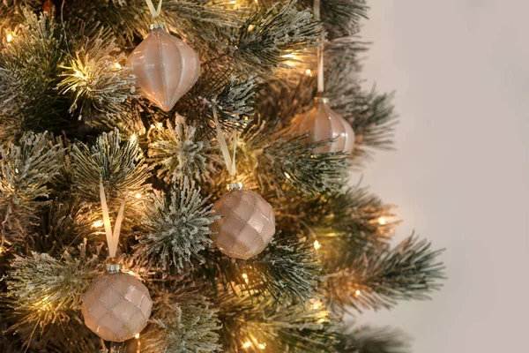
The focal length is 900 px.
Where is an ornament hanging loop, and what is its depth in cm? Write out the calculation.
Location: (108, 225)
Opposite edges: (101, 180), (115, 257)
Size in pixels = √((115 − 101)² + (257 − 180)²) = 78 px
True size ≈ 8.4 cm
Depth = focal length × true size / size in pixels = 900 × 8.4 / 78 = 96.9 cm
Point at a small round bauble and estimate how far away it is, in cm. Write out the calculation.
Location: (164, 67)
Opposite edges: (155, 25), (172, 108)
Size in pixels = √((172 − 155)² + (108 − 25)²) = 85 px
True size ≈ 9.2 cm
Depth = focal length × true size / size in pixels = 900 × 9.2 / 85 = 97.4 cm
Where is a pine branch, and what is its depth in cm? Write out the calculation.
Location: (265, 272)
Opposite edges: (192, 274), (320, 270)
Size in pixels = √((320 − 192)² + (274 − 270)²) = 128 px
True size ≈ 15.1 cm
Depth = focal length × true size / size in pixels = 900 × 15.1 / 128 = 106.2 cm
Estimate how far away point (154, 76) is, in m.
0.98
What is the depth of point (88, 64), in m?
0.96
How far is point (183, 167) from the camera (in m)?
0.99
